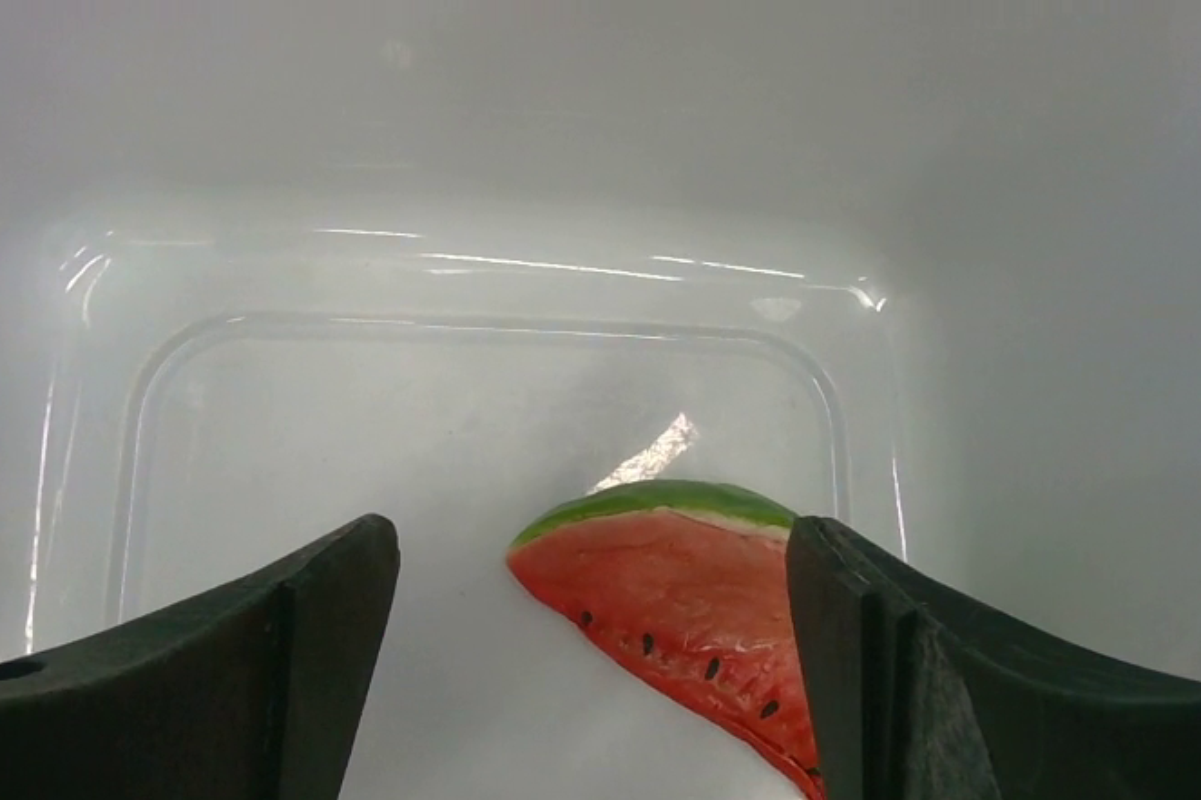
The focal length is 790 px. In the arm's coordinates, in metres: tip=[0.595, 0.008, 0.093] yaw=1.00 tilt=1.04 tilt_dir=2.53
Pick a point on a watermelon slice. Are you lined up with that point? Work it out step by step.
Watermelon slice: pixel (651, 560)
Spot straight below the gripper: (580, 541)
Gap right in the picture ≈ 0.018 m
Gap up in the picture ≈ -0.005 m
Picture right, in the arm's axes = (cos(yaw), sin(yaw)) = (cos(1.00), sin(1.00)) = (0.540, 0.841)
Picture up, in the arm's axes = (-sin(yaw), cos(yaw)) = (-0.841, 0.540)
Move = gap right × picture right + gap up × picture up = 0.018 × (0.540, 0.841) + (-0.005) × (-0.841, 0.540) = (0.014, 0.012) m
Goal = tip + move = (0.595, 0.008) + (0.014, 0.012) = (0.609, 0.020) m
Distance to move = √(0.014² + 0.012²) = 0.018 m
Lined up (within 0.02 m)? 0.018 < 0.02, so yes
